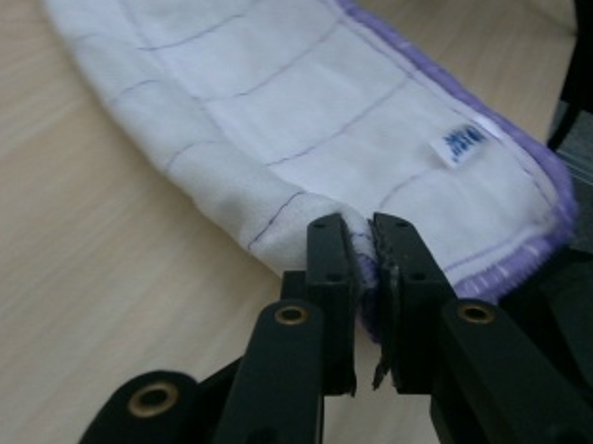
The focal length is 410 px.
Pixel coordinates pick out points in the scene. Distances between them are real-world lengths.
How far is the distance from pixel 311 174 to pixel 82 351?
101 millimetres

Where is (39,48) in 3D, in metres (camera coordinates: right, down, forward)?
(-0.119, -0.081, 0.197)

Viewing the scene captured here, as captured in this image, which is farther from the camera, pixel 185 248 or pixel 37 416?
pixel 185 248

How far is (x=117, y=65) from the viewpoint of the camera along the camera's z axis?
175 millimetres

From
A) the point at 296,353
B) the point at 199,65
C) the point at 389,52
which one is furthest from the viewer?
the point at 389,52

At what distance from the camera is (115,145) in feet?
0.562

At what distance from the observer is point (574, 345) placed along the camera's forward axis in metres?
0.222

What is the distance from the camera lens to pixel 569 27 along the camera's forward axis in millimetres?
294

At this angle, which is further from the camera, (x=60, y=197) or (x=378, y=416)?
(x=60, y=197)

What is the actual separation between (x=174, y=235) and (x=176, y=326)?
0.114ft

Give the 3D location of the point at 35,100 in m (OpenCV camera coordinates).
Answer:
(-0.110, -0.051, 0.179)

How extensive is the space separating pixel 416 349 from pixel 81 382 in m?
0.096

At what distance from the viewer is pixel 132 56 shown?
0.177 m

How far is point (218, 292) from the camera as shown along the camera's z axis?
141mm

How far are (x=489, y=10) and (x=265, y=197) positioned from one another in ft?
0.873

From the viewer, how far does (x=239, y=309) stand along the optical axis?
0.454 ft

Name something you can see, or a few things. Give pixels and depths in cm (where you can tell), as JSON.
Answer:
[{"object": "cloth", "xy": [302, 115], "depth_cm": 18.9}, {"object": "small label", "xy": [468, 145]}]

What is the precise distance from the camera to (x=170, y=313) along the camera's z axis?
0.441ft
